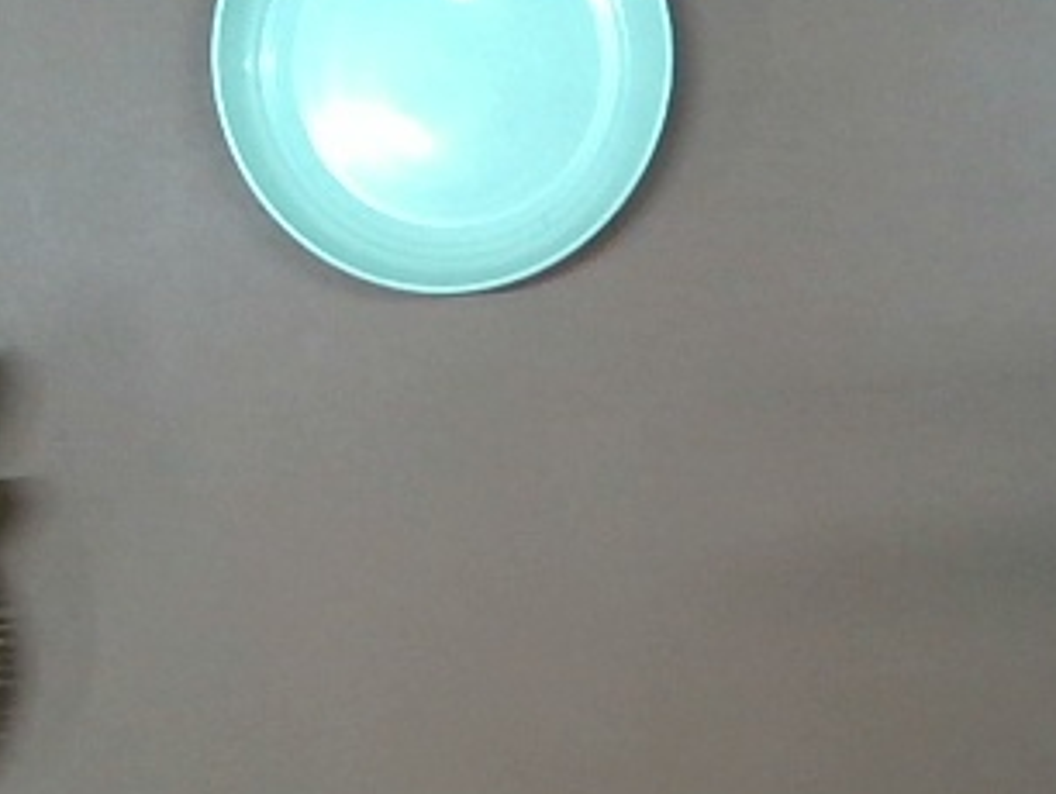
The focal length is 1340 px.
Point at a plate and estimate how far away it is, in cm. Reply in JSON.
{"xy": [440, 22], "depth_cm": 58.8}
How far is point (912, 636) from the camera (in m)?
0.631
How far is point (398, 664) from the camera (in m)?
0.640
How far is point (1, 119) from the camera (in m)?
0.605
